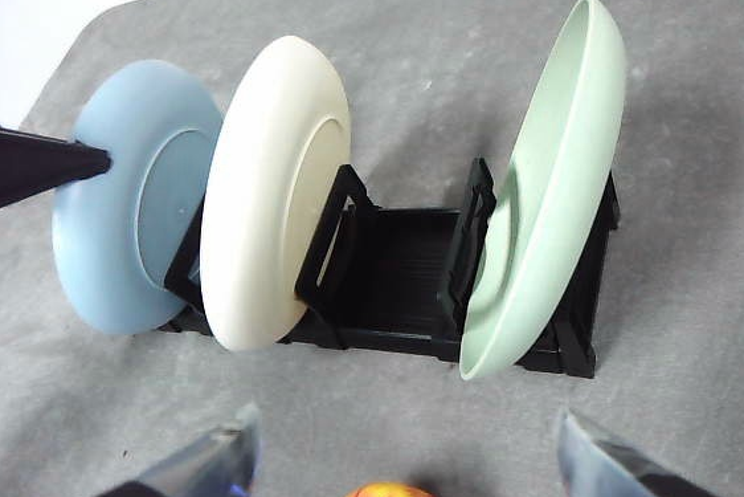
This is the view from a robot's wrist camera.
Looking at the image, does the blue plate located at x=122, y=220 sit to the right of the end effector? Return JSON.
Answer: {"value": false}
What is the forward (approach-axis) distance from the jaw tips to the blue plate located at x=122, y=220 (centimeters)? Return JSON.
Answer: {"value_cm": 25.0}
